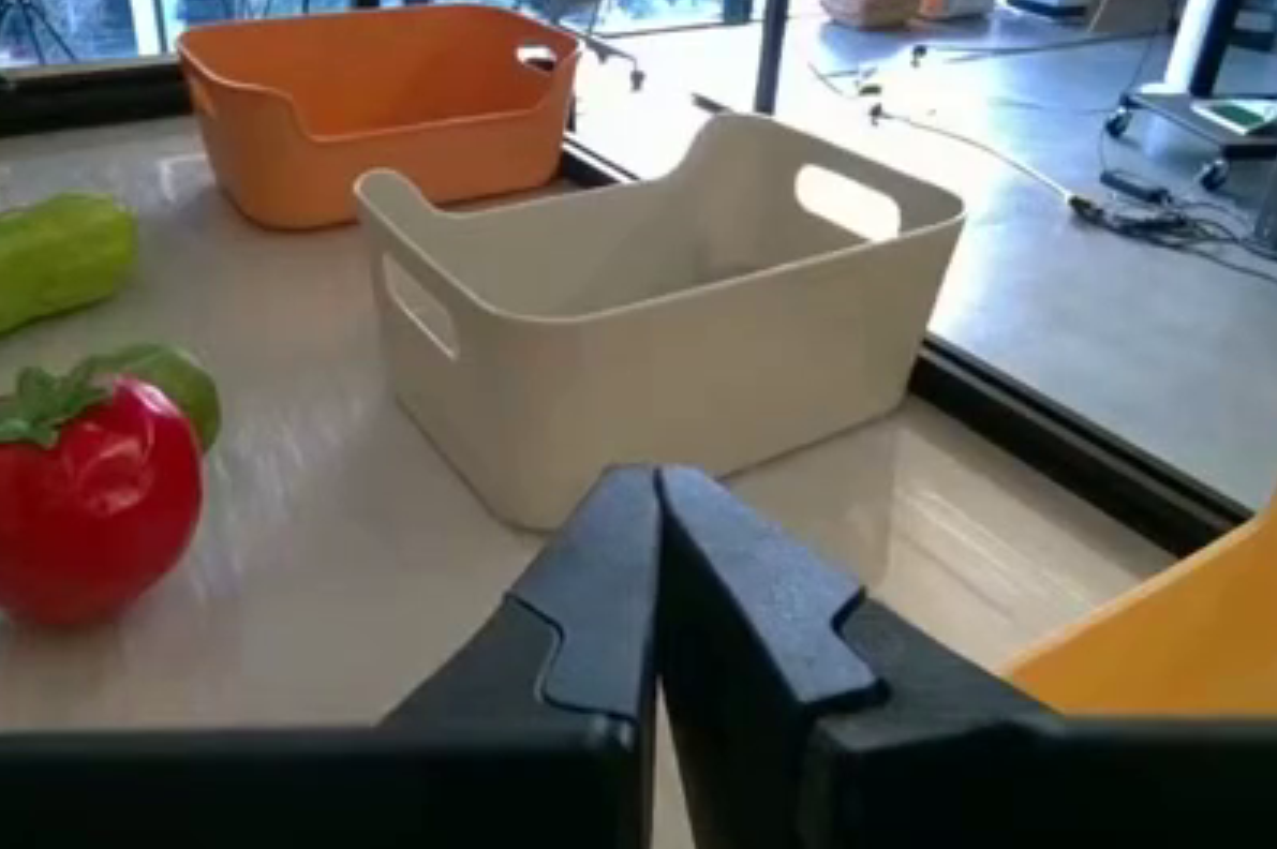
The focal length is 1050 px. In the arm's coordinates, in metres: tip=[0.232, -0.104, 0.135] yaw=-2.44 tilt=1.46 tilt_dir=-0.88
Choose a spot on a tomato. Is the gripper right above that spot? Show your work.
Tomato: pixel (65, 496)
Where the gripper would land: below the image
Error right in the image: about -0.132 m
Error up in the image: about 0.124 m
Image right, in the arm's axes = (cos(yaw), sin(yaw)) = (cos(-2.44), sin(-2.44)) = (-0.764, -0.645)
Image up, in the arm's axes = (-sin(yaw), cos(yaw)) = (0.645, -0.764)
Move = error right * image right + error up * image up = -0.132 * (-0.764, -0.645) + 0.124 * (0.645, -0.764) = (0.181, -0.010) m
Goal = tip + move = (0.232, -0.104) + (0.181, -0.010) = (0.413, -0.114) m
Distance to move = sqrt(0.181^2 + (-0.010)^2) = 0.181 m
Lined up (within 0.02 m)? 0.181 >= 0.02, so no
